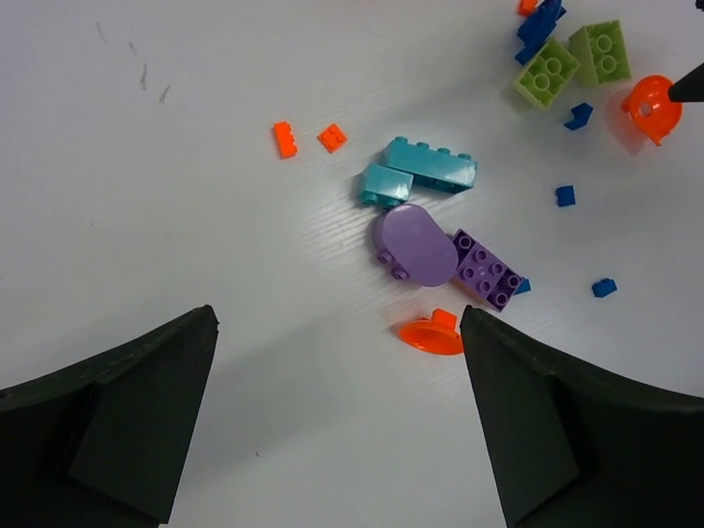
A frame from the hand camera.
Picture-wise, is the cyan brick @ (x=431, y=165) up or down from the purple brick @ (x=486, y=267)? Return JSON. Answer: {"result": "up"}
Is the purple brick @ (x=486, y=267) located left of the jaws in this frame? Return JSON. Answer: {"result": false}
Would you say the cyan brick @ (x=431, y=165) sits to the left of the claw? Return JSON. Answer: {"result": false}
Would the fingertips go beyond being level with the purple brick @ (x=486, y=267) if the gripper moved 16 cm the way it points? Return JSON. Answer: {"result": true}
